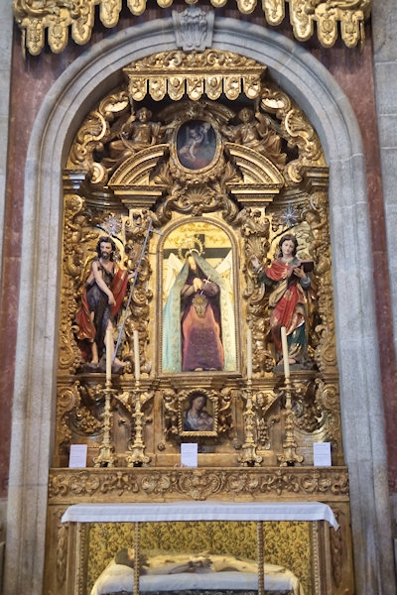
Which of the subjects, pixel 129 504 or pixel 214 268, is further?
pixel 214 268

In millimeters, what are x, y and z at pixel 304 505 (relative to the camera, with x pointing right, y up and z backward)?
(889, -1750, -5805)

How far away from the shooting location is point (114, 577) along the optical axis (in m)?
5.62

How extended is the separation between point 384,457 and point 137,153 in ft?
14.5

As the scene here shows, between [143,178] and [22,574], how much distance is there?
4.52 m

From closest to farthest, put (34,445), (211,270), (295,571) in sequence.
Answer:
1. (295,571)
2. (34,445)
3. (211,270)

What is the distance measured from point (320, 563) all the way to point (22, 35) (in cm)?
626

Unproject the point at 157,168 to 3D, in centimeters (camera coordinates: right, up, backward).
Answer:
(-50, 158, -841)

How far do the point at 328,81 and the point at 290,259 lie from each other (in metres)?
2.02

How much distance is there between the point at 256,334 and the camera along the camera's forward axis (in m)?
7.90

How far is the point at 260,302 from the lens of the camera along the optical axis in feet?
26.3

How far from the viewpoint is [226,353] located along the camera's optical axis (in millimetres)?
7871

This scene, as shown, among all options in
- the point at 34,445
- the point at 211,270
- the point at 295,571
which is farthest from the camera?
the point at 211,270

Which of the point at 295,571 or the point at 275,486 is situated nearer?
the point at 295,571

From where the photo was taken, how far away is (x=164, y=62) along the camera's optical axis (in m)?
7.93

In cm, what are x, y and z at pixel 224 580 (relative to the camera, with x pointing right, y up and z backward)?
(21, -225, -548)

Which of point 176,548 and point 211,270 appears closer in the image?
point 176,548

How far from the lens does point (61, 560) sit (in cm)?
651

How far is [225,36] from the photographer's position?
796 centimetres

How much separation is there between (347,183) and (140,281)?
2.61 meters

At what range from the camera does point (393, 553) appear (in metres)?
6.35

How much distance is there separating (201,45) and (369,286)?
11.1ft

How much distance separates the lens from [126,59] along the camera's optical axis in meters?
7.90
